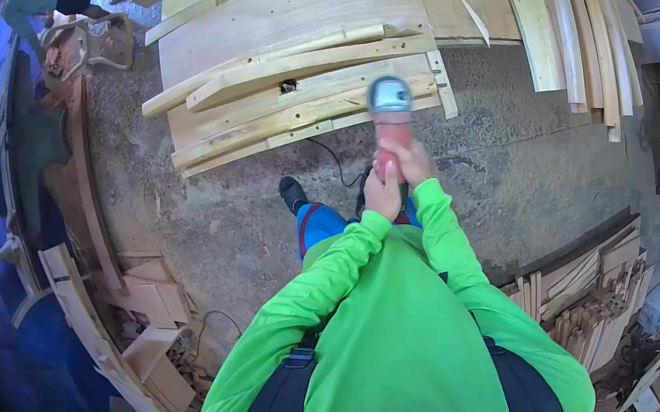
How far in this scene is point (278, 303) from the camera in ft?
1.365

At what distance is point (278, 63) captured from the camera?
0.503 meters

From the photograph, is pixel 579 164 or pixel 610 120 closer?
pixel 610 120

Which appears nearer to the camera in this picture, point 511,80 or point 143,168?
point 511,80

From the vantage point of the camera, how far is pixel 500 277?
150.2 centimetres

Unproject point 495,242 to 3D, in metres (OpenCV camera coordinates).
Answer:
(0.956, 0.231, 1.385)

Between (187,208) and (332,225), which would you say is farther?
(187,208)

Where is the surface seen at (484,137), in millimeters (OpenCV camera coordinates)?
(807, -358, 1244)

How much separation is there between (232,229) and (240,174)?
32.3 cm

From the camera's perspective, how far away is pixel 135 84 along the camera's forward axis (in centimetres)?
140.9

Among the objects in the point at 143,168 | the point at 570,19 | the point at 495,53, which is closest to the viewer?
the point at 570,19

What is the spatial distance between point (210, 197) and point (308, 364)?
143.6cm

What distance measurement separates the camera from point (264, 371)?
0.877 ft

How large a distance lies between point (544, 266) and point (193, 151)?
1.857 m

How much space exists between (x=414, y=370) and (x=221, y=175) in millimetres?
1502

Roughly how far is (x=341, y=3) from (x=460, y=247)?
59.0 centimetres

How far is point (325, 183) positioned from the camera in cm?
142.7

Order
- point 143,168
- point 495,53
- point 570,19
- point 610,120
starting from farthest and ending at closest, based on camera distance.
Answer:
point 143,168 > point 495,53 > point 610,120 > point 570,19

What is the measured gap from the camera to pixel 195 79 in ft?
1.836

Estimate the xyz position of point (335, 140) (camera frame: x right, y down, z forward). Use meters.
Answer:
(0.026, -0.335, 1.384)

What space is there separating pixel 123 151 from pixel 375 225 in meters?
1.947

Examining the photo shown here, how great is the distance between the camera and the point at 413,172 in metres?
0.463

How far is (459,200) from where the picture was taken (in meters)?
1.348
